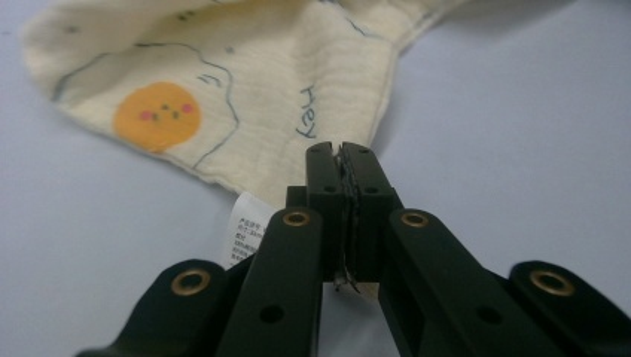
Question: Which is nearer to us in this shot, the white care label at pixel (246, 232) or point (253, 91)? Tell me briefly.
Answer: Should be the white care label at pixel (246, 232).

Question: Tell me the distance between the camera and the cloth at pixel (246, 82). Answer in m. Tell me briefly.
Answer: Close to 0.129 m.

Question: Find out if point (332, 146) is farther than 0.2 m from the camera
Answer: no

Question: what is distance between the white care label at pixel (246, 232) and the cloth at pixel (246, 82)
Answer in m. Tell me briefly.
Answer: It comes to 0.065 m.

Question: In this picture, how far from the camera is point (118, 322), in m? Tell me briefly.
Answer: Close to 0.102 m.

